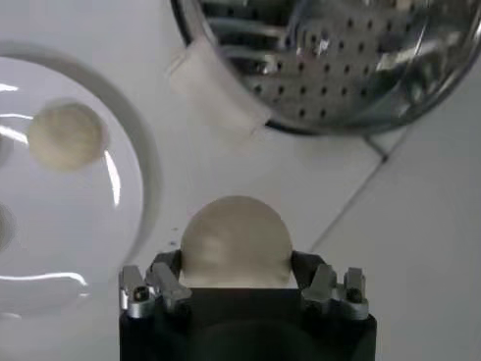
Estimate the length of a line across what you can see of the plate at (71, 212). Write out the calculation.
Real span ~ 32.7 cm
Edge pixels: (23, 61), (23, 316)
Span in pixels = 316 - 61 = 255 px
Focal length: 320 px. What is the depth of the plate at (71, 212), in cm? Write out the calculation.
Distance = focal length * real span / span in pixels = 320 * 32.7 / 255 = 41.0 cm
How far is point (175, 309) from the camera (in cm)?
14.5
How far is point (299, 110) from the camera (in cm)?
33.4
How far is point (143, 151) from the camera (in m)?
0.436
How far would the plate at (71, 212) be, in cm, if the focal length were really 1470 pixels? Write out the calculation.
Distance = focal length * real span / span in pixels = 1470 * 32.7 / 255 = 188.5 cm
